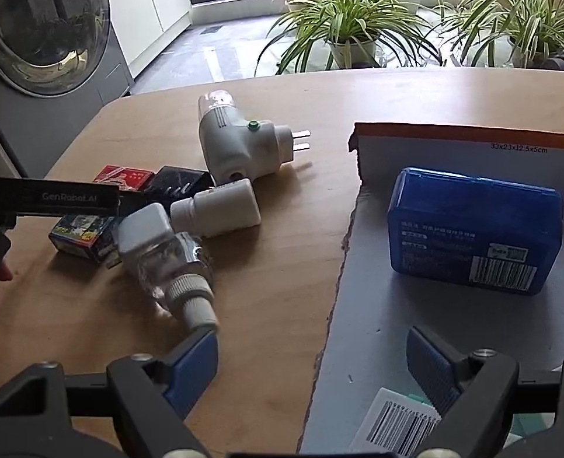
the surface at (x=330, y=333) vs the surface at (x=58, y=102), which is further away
the surface at (x=58, y=102)

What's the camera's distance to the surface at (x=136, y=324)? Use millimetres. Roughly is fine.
254 mm

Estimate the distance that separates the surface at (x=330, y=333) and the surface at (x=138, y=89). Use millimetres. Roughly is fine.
1406 mm

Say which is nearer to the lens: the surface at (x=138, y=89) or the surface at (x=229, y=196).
the surface at (x=229, y=196)

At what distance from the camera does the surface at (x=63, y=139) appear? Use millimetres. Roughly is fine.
1090 mm

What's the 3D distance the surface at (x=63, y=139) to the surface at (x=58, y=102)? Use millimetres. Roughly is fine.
105 mm

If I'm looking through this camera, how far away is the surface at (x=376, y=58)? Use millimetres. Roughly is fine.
1101 mm

